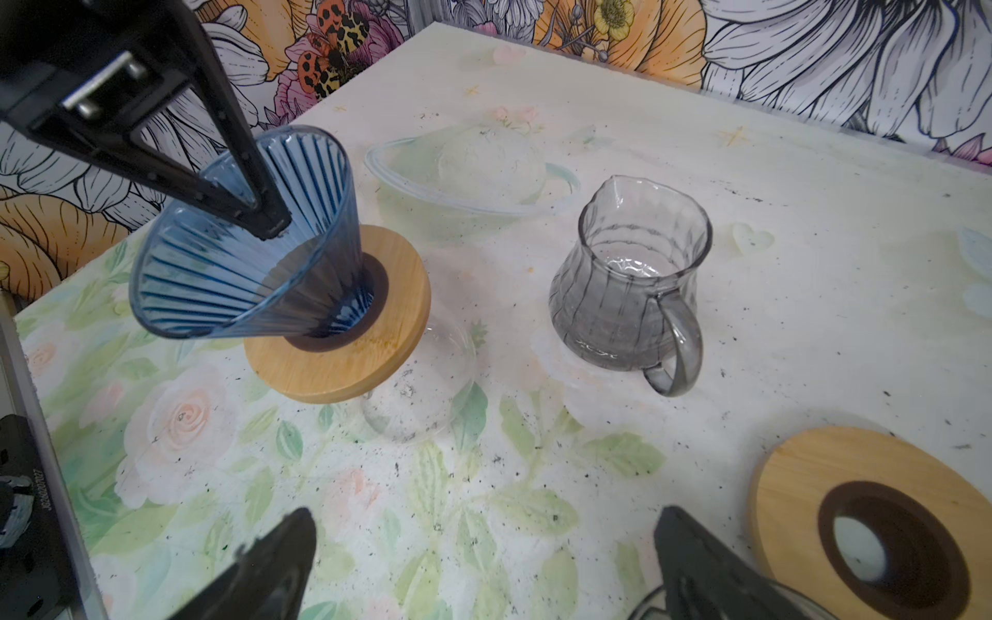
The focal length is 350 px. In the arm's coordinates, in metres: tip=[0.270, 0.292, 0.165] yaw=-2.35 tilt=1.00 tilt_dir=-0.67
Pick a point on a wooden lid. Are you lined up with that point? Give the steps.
Wooden lid: at (322, 377)
Going straight down, the gripper lands at: (520, 537)
Gap right in the picture ≈ -0.082 m
Gap up in the picture ≈ 0.060 m
Picture right, in the arm's axes = (cos(yaw), sin(yaw)) = (cos(-2.35), sin(-2.35)) = (-0.703, -0.711)
Picture up, in the arm's axes = (-sin(yaw), cos(yaw)) = (0.711, -0.703)
Move = gap right × picture right + gap up × picture up = -0.082 × (-0.703, -0.711) + 0.060 × (0.711, -0.703) = (0.100, 0.016) m
Goal = tip + move = (0.270, 0.292) + (0.100, 0.016) = (0.370, 0.308) m
Distance to move = √(0.100² + 0.016²) = 0.101 m
Lined up (within 0.02 m)? 0.101 ≥ 0.02, so no
